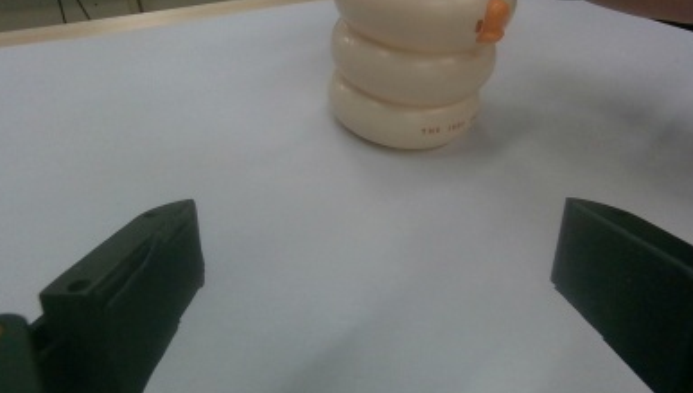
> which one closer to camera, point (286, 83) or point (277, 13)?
Point (286, 83)
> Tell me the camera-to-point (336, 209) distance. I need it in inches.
Around 8.3 inches
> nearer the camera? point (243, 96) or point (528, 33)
Point (243, 96)
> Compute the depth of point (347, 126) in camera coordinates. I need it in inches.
Around 9.9 inches
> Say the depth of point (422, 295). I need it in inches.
Around 7.0 inches
